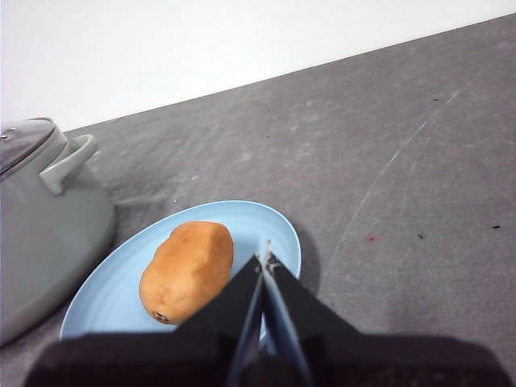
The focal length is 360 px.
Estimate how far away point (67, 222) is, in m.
0.33
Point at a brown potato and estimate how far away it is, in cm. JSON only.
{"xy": [187, 273], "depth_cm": 25.7}
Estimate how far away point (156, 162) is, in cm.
58.2
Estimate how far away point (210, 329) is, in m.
0.08
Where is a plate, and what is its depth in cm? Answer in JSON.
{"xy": [106, 305], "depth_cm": 31.6}
